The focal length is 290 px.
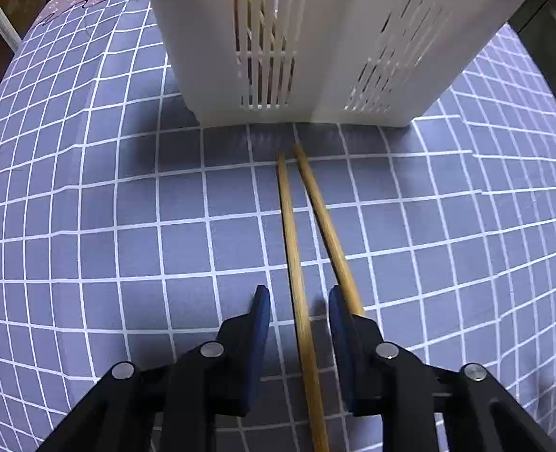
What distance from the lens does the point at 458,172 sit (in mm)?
160

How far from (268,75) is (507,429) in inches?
5.84

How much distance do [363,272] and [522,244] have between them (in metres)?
0.129

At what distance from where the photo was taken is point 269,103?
13.8 centimetres

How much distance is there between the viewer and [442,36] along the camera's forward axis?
8.4 centimetres

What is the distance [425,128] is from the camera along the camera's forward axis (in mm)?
166

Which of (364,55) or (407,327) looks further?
(407,327)

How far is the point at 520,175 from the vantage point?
16.6cm

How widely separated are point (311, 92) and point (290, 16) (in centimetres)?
5.0

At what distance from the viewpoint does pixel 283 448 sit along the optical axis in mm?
121

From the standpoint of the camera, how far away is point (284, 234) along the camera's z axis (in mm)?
146

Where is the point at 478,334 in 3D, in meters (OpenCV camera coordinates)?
(0.120, 0.066, 0.138)

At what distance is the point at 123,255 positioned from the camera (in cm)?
13.9

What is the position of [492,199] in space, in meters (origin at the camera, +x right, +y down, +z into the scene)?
(0.145, -0.018, 0.159)

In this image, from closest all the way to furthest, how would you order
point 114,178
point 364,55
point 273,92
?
point 364,55 < point 273,92 < point 114,178

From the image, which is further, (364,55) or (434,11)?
(364,55)

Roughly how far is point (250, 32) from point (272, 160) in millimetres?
75
